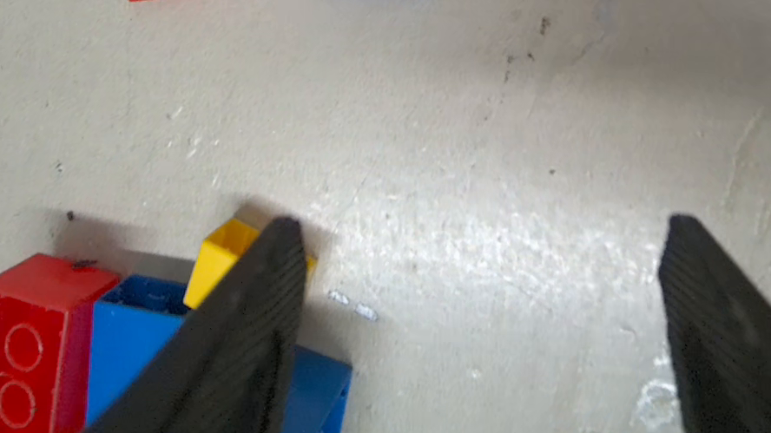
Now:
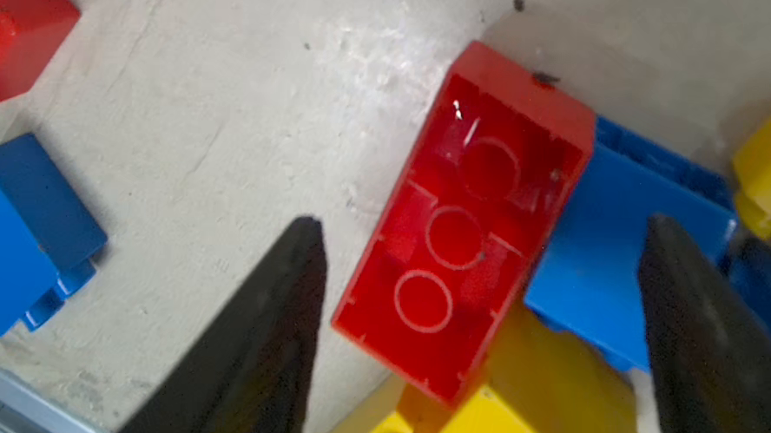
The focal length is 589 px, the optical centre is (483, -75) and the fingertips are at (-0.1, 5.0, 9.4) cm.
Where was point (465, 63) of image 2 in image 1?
out of view
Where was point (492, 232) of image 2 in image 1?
[36, 391]
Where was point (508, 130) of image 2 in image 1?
[27, 315]
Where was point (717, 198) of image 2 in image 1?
[185, 309]
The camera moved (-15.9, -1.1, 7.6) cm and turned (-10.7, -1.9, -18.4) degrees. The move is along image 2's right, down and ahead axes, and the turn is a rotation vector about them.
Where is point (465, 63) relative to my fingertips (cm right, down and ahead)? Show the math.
Same point in image 1: out of view, so can't triangulate
Depth: about 12.5 cm
Right of the camera = (x - centre x) * depth / focal length = (465 - 483) * 12.5 / 589 = -0.4 cm
Down from the camera = (y - centre y) * depth / focal length = (63 - (-75)) * 12.5 / 589 = 2.9 cm
From the fingertips = (right, down, depth) - fingertips = (-0.4, 2.9, 12.5) - (-0.1, 5.0, 9.4) = (-0.3, -2.1, 3.1) cm
Between the fingers? no
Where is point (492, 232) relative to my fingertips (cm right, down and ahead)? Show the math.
Same point in image 1: (36, 391)
Lens distortion: small
Without the rotation = (36, 391) rotated by (10.7, 1.9, 18.4) degrees = (13, 91)
Shift in x = 13 - 492 = -479 px
Pixels from centre = 13 - 483 = -470 px
Depth = (focal length * move right - pixels from centre * move ahead) / shift = (589 * (-15.9) - (-470) * 7.6) / (-479) = (-9365.1 - (-3572)) / (-479) = -5793.1 / (-479) = 12.1 cm
Right of the camera: about 0.2 cm
Down from the camera: about 5.9 cm
From the fingertips = (right, down, depth) - fingertips = (0.2, 5.9, 12.1) - (-0.1, 5.0, 9.4) = (0.3, 0.9, 2.7) cm
Between the fingers? no
